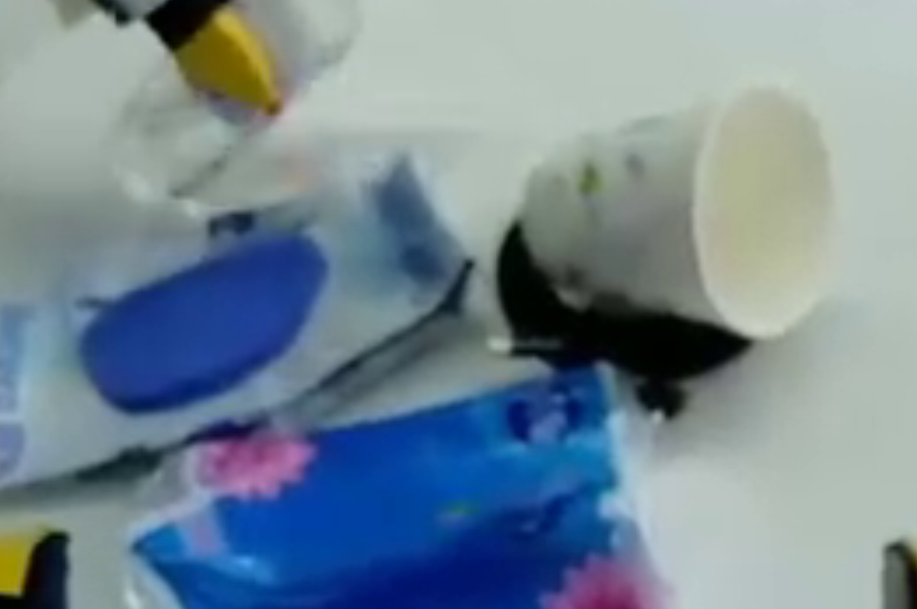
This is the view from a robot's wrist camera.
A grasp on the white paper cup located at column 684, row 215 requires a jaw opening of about 53mm.
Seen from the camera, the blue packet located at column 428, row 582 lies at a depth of 167mm.
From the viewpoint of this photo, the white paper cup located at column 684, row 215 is 177mm away.
